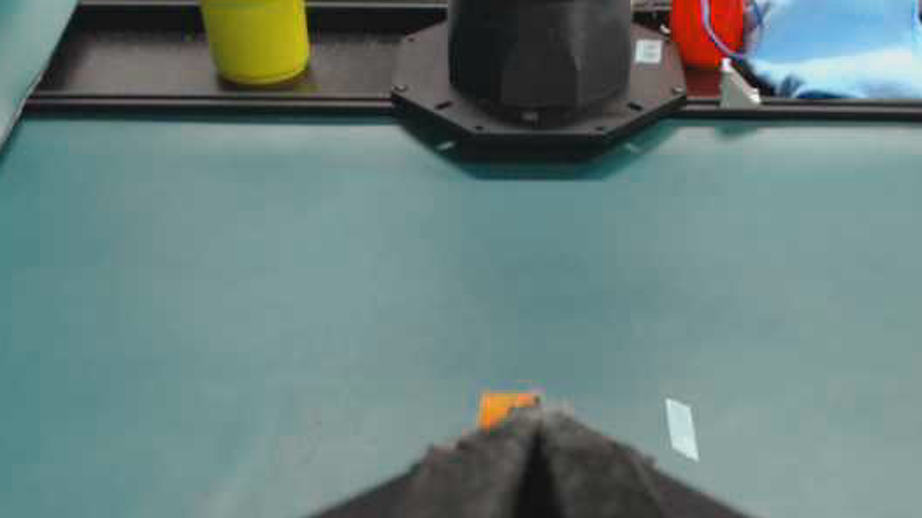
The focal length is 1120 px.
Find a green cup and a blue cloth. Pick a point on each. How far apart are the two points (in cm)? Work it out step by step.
Green cup: at (257, 28), depth: about 82.7 cm
Blue cloth: at (845, 39), depth: about 89.6 cm
Gap across the image: about 45.6 cm
Depth gap = 89.6 - 82.7 = 6.9 cm
Total distance = sqrt(gap across the image^2 + depth gap^2) = sqrt(45.6^2 + 6.9^2) = 46.1 cm
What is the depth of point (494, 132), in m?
0.764
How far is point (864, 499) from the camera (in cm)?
52.6
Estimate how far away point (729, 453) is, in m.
0.546
